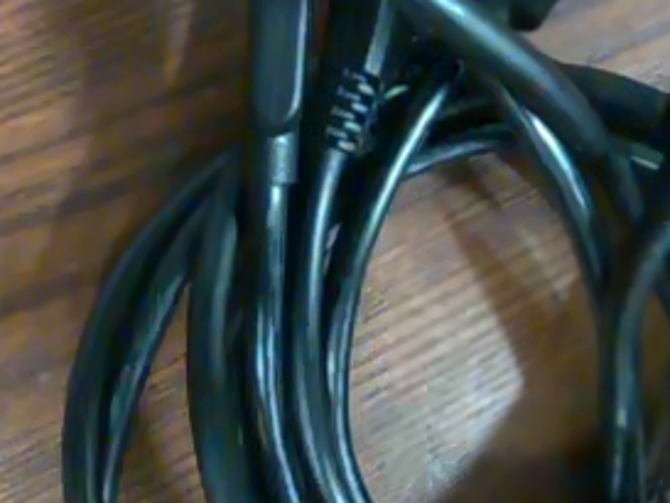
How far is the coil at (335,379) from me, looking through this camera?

12.1 centimetres

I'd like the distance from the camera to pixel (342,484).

12.2 centimetres

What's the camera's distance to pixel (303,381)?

11.7 centimetres

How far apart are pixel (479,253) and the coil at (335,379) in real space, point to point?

3.6 centimetres

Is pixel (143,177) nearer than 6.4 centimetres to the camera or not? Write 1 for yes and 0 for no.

0

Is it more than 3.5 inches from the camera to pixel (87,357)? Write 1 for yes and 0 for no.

1

